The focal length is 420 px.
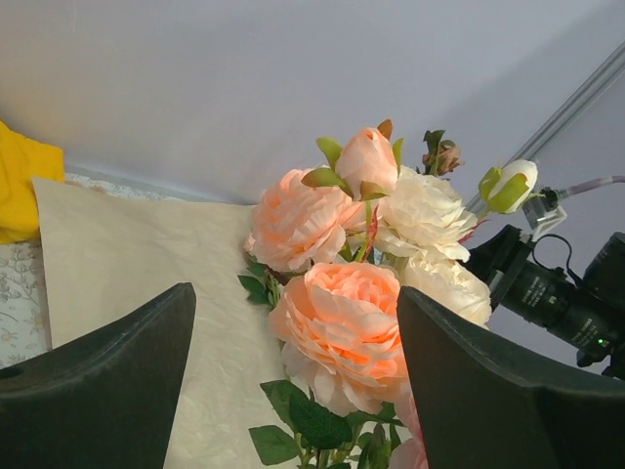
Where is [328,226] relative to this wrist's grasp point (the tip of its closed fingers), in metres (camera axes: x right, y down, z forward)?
(0.013, -0.024, 0.046)

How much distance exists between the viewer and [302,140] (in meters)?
0.849

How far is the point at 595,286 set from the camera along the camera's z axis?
40.4 cm

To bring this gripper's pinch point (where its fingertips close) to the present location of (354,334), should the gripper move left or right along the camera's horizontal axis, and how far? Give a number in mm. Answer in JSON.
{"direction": "right", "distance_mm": 23}

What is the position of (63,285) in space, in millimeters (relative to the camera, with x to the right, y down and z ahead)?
(-329, 68, 545)

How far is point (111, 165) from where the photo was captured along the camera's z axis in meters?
0.774

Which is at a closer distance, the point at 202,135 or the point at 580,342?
the point at 580,342

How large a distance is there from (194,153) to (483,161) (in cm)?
68.4

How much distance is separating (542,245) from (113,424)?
1041 millimetres

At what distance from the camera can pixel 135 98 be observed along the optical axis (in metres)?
0.698

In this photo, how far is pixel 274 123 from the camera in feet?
2.642

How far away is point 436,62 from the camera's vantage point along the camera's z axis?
801mm

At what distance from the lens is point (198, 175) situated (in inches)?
33.18

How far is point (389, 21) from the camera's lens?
0.720m

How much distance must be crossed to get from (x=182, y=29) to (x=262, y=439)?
60.7 cm

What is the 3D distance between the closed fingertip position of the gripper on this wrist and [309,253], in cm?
4.7

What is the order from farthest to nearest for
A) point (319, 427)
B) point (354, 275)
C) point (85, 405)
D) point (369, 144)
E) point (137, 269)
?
point (137, 269)
point (319, 427)
point (354, 275)
point (369, 144)
point (85, 405)

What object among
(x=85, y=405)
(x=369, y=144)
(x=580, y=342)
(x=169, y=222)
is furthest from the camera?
(x=169, y=222)

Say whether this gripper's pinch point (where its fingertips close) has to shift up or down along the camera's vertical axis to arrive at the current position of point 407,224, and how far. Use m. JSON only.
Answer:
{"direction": "up", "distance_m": 0.026}

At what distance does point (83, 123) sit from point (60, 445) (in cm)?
76.2

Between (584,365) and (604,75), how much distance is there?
0.746m

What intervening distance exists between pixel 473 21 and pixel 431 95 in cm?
14.6

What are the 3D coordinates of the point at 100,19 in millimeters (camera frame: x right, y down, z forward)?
(-309, -313, 601)

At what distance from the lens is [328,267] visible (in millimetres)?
199

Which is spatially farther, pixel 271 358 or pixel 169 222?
pixel 169 222

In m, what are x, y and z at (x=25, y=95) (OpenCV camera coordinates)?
(-0.452, -0.219, 0.647)

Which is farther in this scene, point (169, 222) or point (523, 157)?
point (523, 157)
